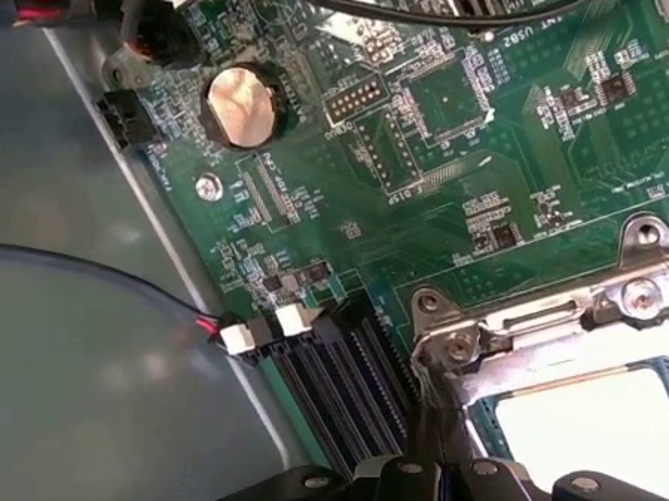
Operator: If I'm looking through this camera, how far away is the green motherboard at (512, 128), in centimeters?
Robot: Approx. 13.3cm
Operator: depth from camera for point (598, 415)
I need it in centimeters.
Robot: Approx. 13.9cm
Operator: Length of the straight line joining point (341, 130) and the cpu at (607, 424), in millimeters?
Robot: Approx. 100mm
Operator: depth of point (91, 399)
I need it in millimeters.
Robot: Approx. 145mm
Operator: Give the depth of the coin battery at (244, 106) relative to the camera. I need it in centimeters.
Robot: Approx. 15.5cm
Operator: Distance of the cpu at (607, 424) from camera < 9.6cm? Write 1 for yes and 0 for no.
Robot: 0
